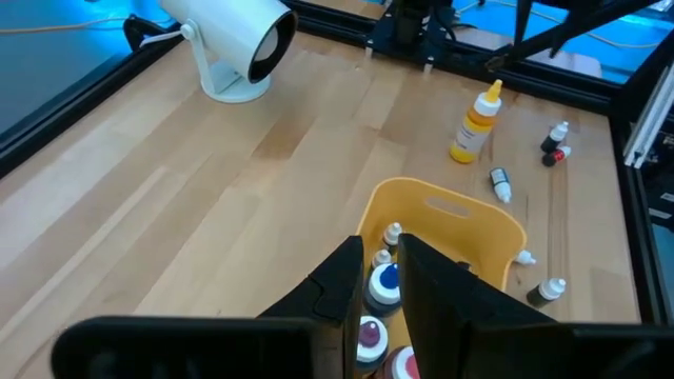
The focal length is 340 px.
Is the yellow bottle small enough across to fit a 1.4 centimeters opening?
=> no
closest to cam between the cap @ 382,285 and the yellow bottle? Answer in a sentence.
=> Between the cap @ 382,285 and the yellow bottle, the one more in the foreground is the cap.
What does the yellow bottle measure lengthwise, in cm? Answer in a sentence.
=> In real life, the yellow bottle is about 11.1 centimeters long.
